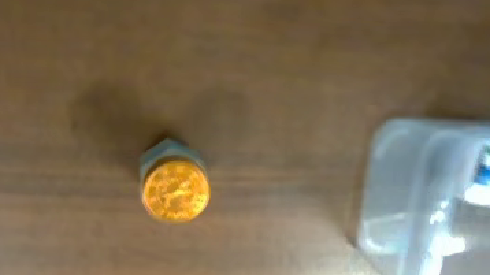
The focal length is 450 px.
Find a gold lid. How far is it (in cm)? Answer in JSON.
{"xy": [175, 192], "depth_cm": 26.1}
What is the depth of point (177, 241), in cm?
32.8
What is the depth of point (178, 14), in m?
0.284
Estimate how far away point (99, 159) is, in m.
0.300
